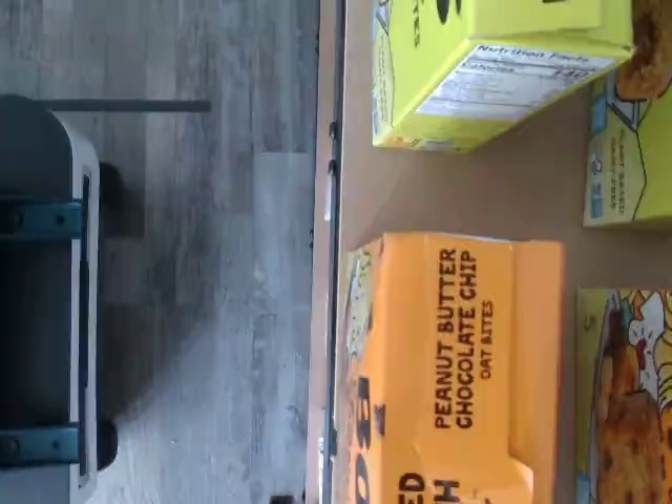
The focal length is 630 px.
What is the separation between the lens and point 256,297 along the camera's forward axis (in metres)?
1.026

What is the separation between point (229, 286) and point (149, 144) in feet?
0.844

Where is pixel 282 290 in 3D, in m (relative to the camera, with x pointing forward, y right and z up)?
(1.029, -0.101, -0.044)

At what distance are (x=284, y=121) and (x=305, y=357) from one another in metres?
0.381

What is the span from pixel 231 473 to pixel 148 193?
46.4 cm

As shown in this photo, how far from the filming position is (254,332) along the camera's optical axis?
1024 millimetres

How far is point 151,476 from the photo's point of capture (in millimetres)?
989

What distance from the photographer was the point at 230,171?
1.012 m

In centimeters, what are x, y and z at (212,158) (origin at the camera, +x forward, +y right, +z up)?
(101.1, -21.1, 16.8)

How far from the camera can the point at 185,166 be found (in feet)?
3.317

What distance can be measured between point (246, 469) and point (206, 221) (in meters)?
0.403

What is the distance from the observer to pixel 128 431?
3.275 feet

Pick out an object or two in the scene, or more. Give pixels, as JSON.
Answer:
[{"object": "orange box", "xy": [452, 368]}]

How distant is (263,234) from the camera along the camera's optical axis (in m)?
1.018

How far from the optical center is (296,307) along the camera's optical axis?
3.374 feet
